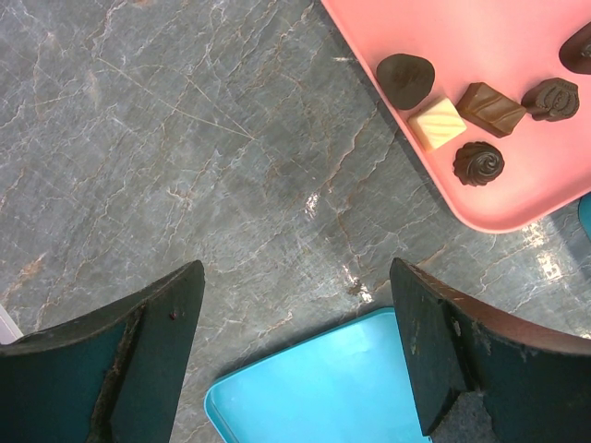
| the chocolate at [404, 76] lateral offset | 6.3cm right |
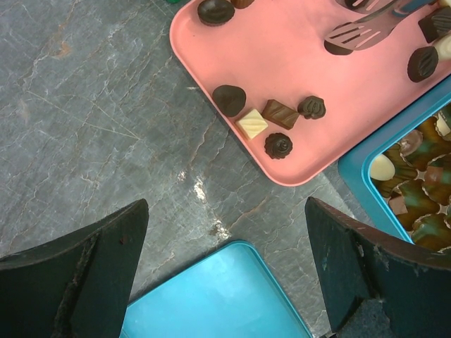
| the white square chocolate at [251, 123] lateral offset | 2.4cm right |
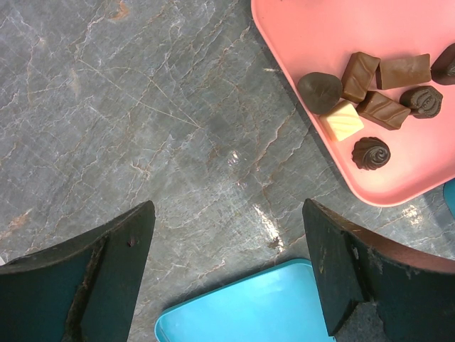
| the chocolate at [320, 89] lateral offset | 7.0cm right |
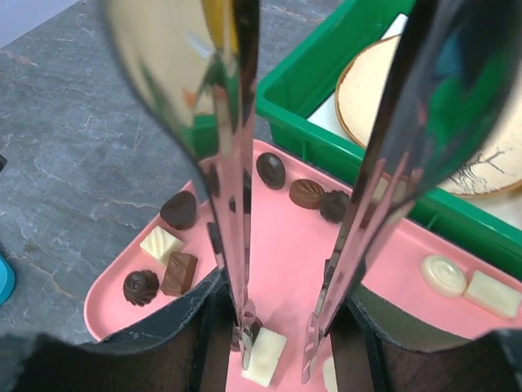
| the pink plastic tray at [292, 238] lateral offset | 0.8cm right |
